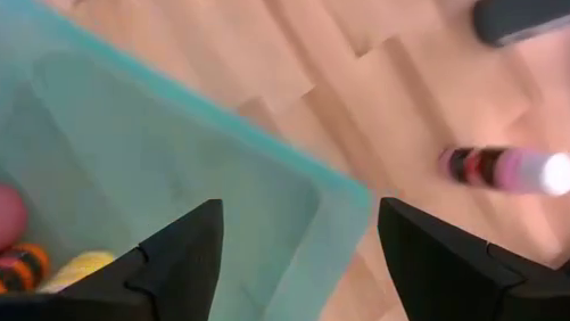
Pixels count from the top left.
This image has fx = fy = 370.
To bring the small orange bottle at (15, 271) to the pink white-capped bottle at (515, 170), is the motion to the right or to the left in the image?
[1] left
[2] right
Answer: [2]
Looking from the pink white-capped bottle at (515, 170) in the image, is the small orange bottle at (15, 271) up or down?
[1] up
[2] down
Answer: [2]
Does the gripper overshoot the pink white-capped bottle at (515, 170) with its fingertips when it advances 3.8 in in its pointing direction?
[1] No
[2] Yes
Answer: [1]
